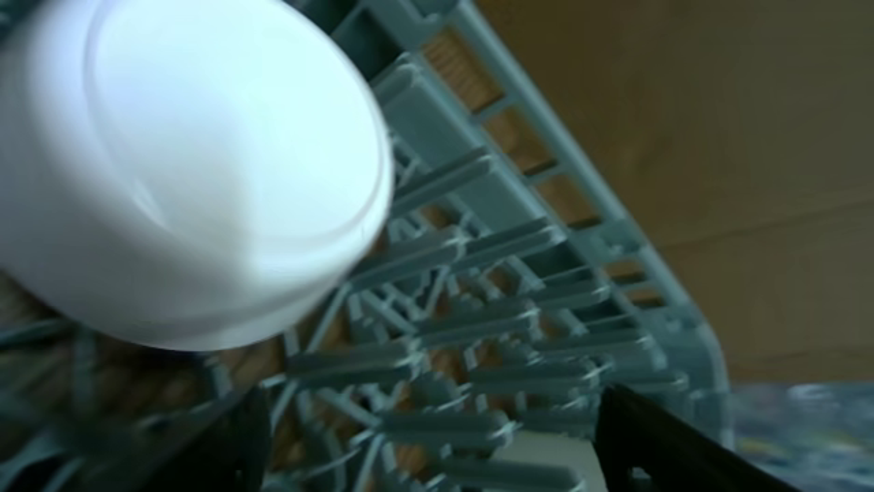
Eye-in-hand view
Measured from the camera, the grey dish rack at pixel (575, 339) is 33 cm away.
Seen from the wrist camera, the grey dish rack is offset from the fingertips by 11 cm right.
